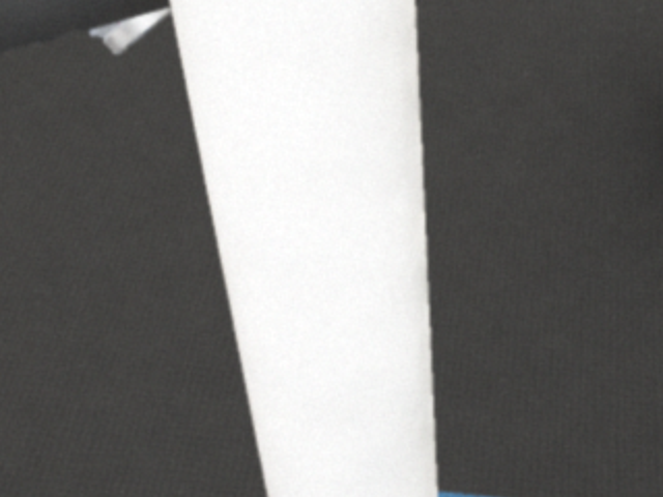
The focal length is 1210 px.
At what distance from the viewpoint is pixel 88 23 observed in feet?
1.733

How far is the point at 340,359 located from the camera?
46.0 centimetres

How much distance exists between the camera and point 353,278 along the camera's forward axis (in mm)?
433

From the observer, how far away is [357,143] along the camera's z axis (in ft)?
1.288

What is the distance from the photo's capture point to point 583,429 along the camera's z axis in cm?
181.0

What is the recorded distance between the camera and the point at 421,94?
2255mm

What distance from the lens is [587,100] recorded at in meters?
2.236
